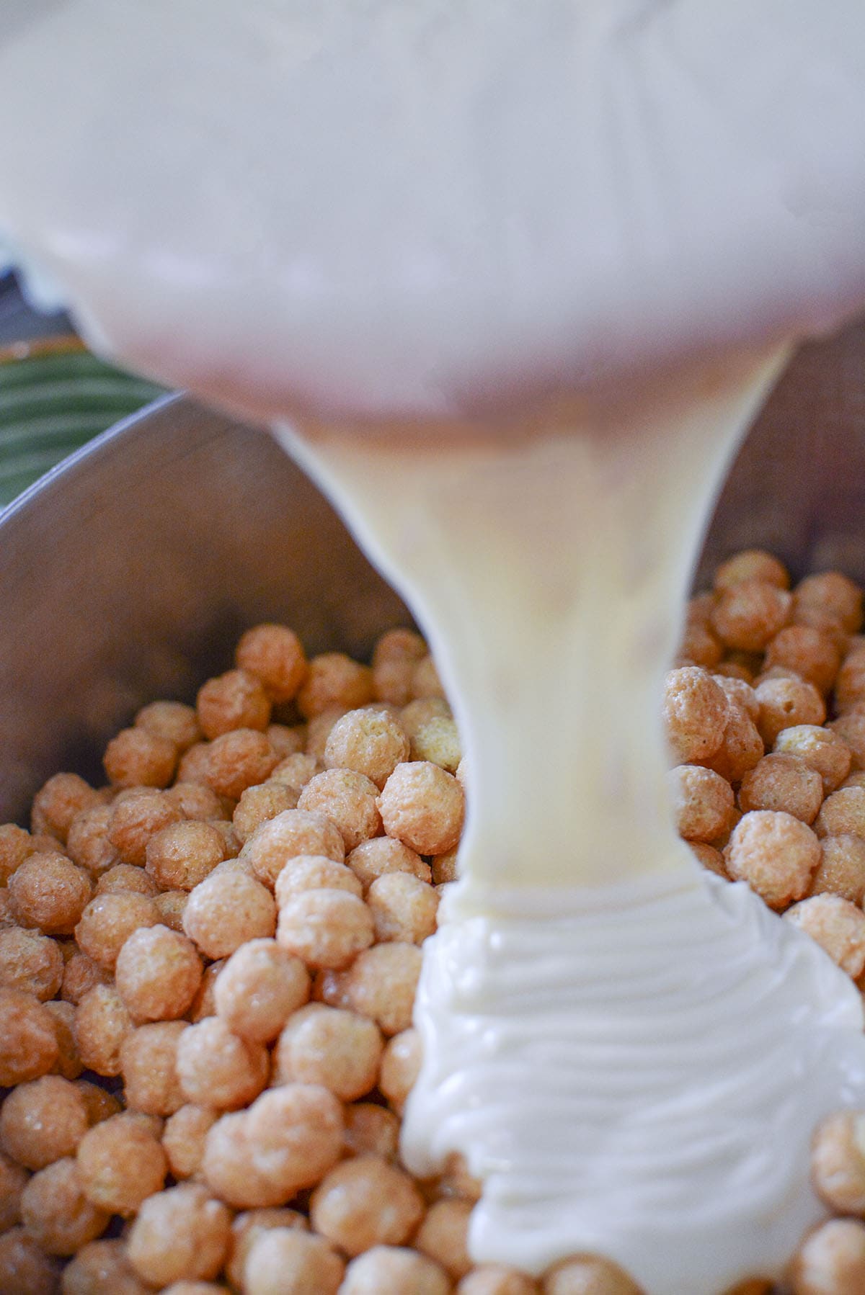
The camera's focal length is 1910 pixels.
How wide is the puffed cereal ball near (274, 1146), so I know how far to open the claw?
1.1 centimeters.

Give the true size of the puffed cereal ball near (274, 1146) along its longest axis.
1.8 centimeters.

